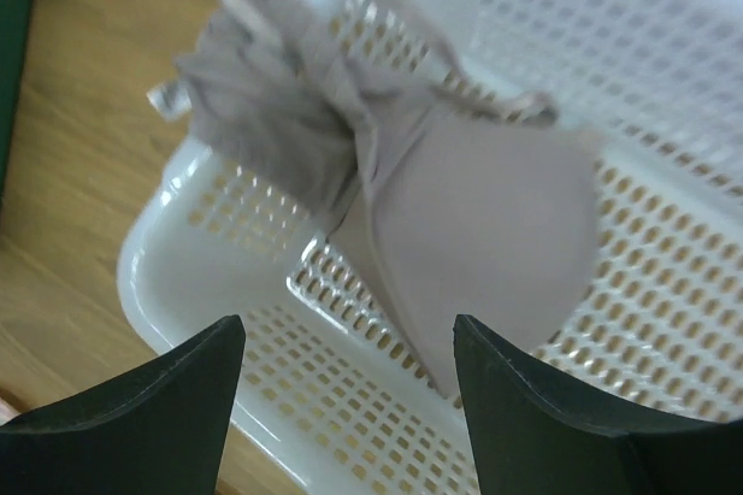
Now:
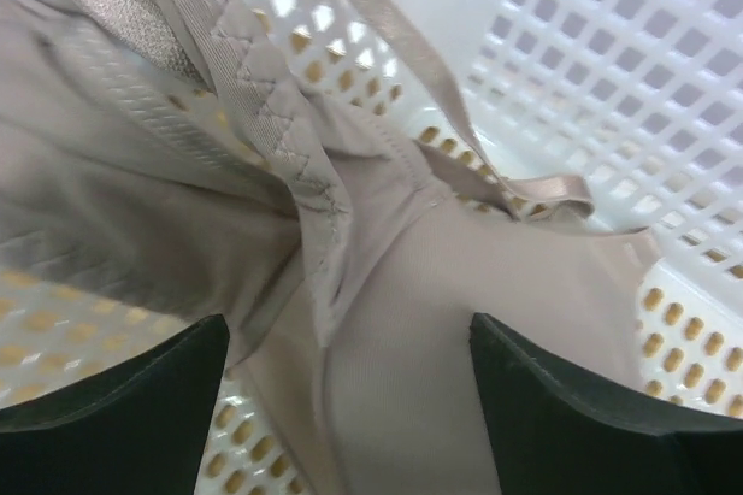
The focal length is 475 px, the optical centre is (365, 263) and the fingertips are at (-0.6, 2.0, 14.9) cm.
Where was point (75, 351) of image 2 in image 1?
[250, 213]
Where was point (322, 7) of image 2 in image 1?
[370, 7]
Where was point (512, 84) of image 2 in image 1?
[500, 38]
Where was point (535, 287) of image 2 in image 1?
[514, 165]
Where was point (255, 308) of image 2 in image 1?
[339, 196]
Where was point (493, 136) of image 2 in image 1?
[494, 73]
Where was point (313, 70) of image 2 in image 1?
[369, 43]
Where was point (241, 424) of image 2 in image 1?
[338, 270]
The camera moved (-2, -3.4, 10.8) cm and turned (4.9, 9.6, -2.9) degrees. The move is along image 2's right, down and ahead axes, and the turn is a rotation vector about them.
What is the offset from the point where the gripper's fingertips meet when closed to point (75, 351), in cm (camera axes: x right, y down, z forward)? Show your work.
In image 1: (250, 213)
Lens distortion: small
With the camera's turn undone = (250, 213) rotated by (-4.9, -9.6, 2.9) degrees = (164, 244)
Disparity in y = 244 − 351 = -107 px
Pixels from centre = 244 − 263 = -19 px
Depth = (focal length × move down − pixels from centre × move ahead) / disparity = (475 × (-3.4) − (-19) × 10.8) / (-107) = (-1615 − (-205.2)) / (-107) = -1409.8 / (-107) = 13.2 cm
Right of the camera ≈ -8.2 cm
Down from the camera ≈ 2.5 cm
Offset = (right, down, depth) − fingertips = (-8.2, 2.5, 13.2) − (-0.6, 2.0, 14.9) = (-7.6, 0.5, -1.7) cm
Between the fingers? no
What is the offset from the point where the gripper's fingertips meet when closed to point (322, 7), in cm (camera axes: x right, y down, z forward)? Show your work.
In image 1: (370, 7)
Lens distortion: small
With the camera's turn undone = (370, 7) rotated by (-4.9, -9.6, 2.9) degrees = (303, 54)
Disparity in y = 54 − 7 = 47 px
Pixels from centre = 54 − 263 = -209 px
Depth = (focal length × move down − pixels from centre × move ahead) / disparity = (475 × (-3.4) − (-209) × 10.8) / 47 = (-1615 − (-2257.2)) / 47 = 642.2 / 47 = 13.7 cm
Right of the camera = (x − centre x) × depth / focal length = (322 − 365) × 13.7 / 475 = -1.2 cm
Down from the camera = (y − centre y) × depth / focal length = (7 − 263) × 13.7 / 475 = -7.4 cm
Offset = (right, down, depth) − fingertips = (-1.2, -7.4, 13.7) − (-0.6, 2.0, 14.9) = (-0.6, -9.4, -1.2) cm
Between the fingers? no
